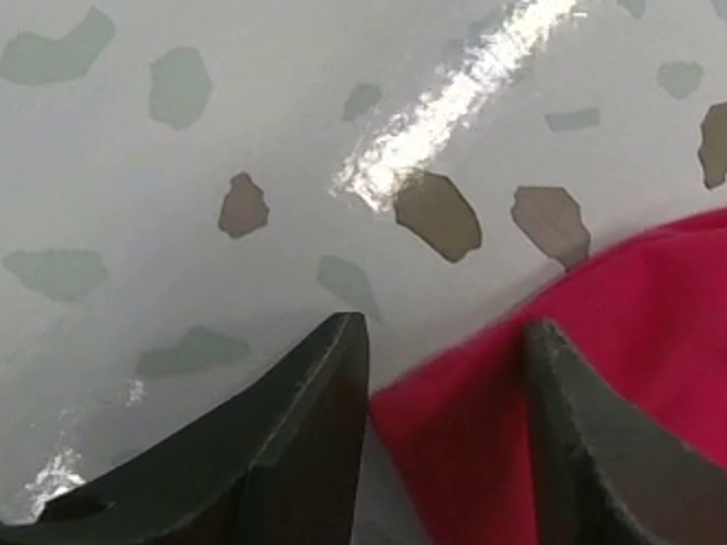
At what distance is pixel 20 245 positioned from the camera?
0.498 feet

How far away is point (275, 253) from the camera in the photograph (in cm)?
15.5

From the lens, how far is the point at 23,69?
151mm

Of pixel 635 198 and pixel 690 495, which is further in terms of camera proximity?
pixel 635 198

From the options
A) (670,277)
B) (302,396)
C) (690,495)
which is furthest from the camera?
(670,277)

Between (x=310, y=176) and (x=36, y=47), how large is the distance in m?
0.051

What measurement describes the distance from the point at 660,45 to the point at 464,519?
9.7 centimetres

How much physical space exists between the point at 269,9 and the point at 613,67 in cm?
6.6

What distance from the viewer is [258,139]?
15.4 cm

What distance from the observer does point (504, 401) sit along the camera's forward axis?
0.513 feet

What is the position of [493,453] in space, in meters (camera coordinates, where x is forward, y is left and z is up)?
(0.157, -0.024, -0.033)

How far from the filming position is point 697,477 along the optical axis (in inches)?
3.11

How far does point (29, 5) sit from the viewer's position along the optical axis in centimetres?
15.1

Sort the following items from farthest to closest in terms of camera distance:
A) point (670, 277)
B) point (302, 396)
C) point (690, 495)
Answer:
point (670, 277), point (302, 396), point (690, 495)

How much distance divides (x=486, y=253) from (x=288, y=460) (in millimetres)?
78

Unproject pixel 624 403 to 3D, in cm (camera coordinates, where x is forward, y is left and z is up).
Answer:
(10.1, -3.1, -1.6)

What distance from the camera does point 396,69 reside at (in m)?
0.156

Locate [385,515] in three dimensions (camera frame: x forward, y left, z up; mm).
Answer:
(158, -4, -43)

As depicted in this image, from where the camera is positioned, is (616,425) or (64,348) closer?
(616,425)

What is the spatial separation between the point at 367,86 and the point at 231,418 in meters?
0.075

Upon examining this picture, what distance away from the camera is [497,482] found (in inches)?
6.21

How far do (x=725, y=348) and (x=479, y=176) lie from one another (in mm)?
56

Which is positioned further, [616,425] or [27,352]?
[27,352]
